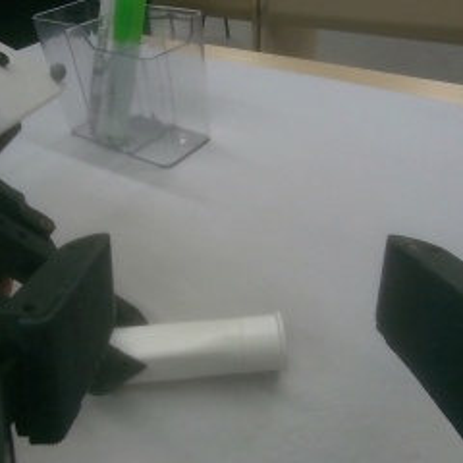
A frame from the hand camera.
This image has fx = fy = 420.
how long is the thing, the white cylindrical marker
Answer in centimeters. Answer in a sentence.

I'd put the white cylindrical marker at 6.8 cm.

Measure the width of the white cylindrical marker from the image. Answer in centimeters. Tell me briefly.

2.4 cm, roughly.

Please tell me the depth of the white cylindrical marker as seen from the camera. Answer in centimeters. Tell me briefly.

Estimated at 18.4 cm.

